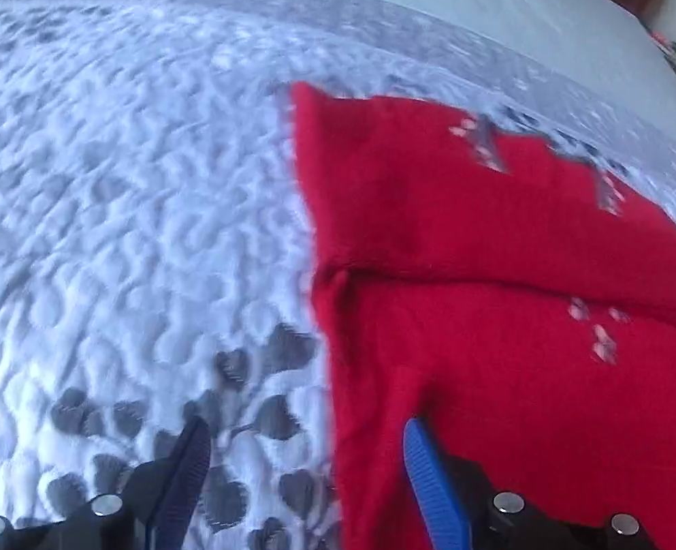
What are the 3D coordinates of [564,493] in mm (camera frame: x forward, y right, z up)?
(190, 133, -120)

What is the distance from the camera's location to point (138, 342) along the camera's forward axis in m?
0.176

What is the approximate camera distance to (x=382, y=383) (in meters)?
0.197

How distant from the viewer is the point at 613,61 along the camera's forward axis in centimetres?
65.9

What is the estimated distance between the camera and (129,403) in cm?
15.9

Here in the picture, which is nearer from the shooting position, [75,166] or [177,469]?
[177,469]

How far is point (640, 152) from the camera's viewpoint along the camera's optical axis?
473 mm

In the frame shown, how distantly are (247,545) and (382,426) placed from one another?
82mm

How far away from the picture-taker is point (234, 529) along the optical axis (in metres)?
0.145

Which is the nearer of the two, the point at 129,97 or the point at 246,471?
the point at 246,471

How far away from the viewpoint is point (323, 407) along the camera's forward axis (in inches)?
7.46

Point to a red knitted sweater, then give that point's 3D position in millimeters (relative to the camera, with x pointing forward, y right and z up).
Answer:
[513, 341], at (236, 107, -38)

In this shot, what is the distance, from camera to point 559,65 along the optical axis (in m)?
0.533

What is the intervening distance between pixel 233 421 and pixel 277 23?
1.228ft

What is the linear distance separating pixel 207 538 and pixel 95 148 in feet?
0.767

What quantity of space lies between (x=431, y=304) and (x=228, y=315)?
0.111m

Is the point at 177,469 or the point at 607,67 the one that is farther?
the point at 607,67

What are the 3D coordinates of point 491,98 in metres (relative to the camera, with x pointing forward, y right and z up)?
(0.411, 0.169, 0.195)
